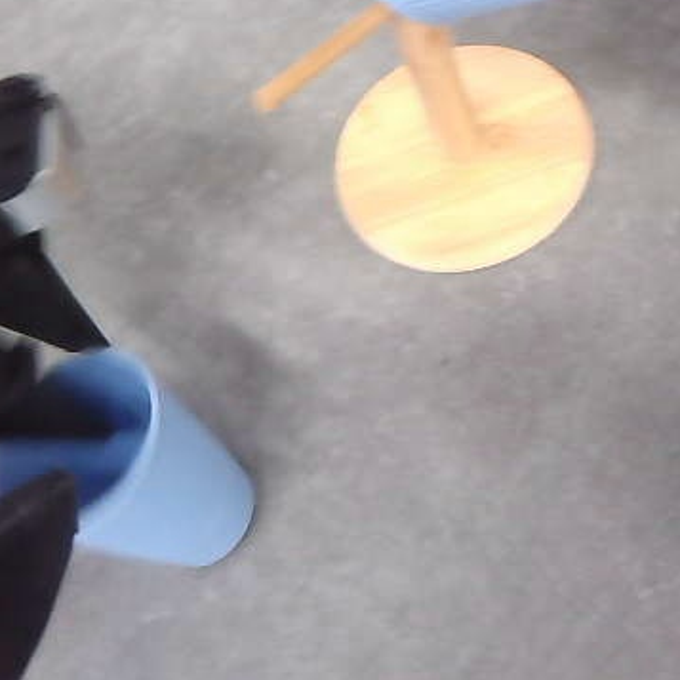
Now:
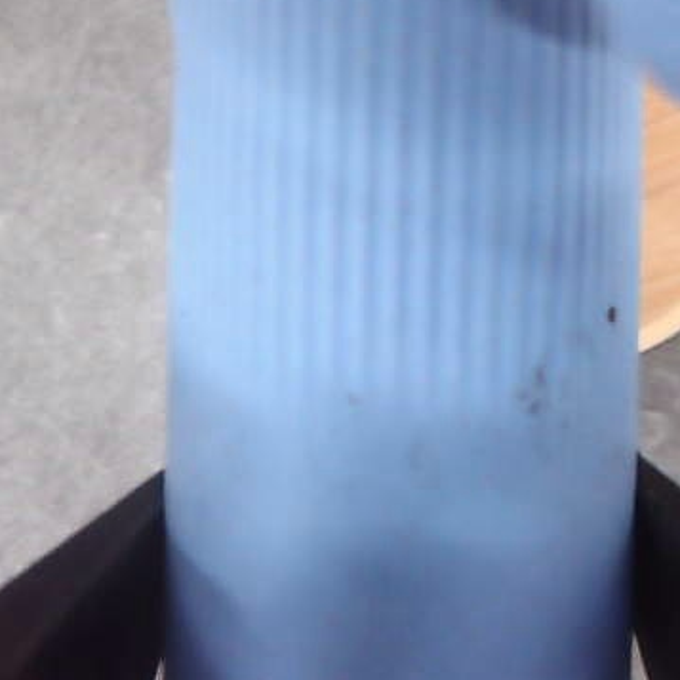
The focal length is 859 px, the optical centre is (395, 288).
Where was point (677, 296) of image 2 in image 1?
[523, 231]
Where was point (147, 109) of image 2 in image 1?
[264, 140]
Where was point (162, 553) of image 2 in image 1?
on the gripper
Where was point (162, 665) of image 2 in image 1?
on the gripper
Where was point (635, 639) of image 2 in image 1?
on the gripper
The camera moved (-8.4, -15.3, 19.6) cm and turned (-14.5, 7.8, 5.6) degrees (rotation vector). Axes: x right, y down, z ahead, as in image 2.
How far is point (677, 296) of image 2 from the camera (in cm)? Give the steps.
In image 1: (523, 231)
Lens distortion: small
Corrected for the turn = (523, 231) rotated by (14.5, -7.8, -5.6) degrees = (391, -1)
Parallax in y = -1 - 296 = -297 px
Pixels from centre = -1 - 288 = -289 px
Depth = (focal length * move down - pixels from centre * move ahead) / parallax = (859 * (-15.3) - (-289) * 19.6) / (-297) = (-13142.7 - (-5664.4)) / (-297) = -7478.3 / (-297) = 25.2 cm
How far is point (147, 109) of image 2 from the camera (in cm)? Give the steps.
In image 1: (264, 140)
Lens distortion: small
Corrected for the turn = (264, 140) rotated by (14.5, -7.8, -5.6) degrees = (98, -87)
Parallax in y = -87 - 109 = -196 px
Pixels from centre = -87 - 288 = -375 px
Depth = (focal length * move down - pixels from centre * move ahead) / parallax = (859 * (-15.3) - (-375) * 19.6) / (-196) = (-13142.7 - (-7350)) / (-196) = -5792.7 / (-196) = 29.6 cm
